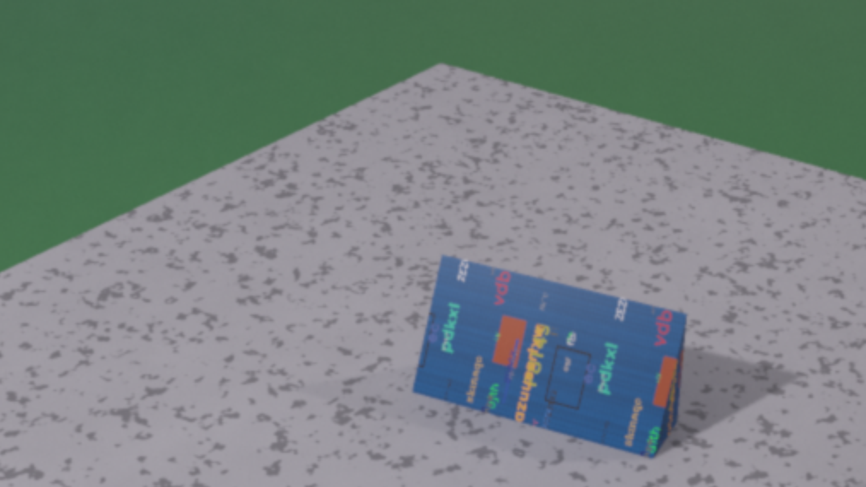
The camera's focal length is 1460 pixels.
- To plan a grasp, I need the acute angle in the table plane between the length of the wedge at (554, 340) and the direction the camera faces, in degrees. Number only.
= 62
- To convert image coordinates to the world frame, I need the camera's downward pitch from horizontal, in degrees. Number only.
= 28
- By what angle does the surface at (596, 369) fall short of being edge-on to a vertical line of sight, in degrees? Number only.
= 28
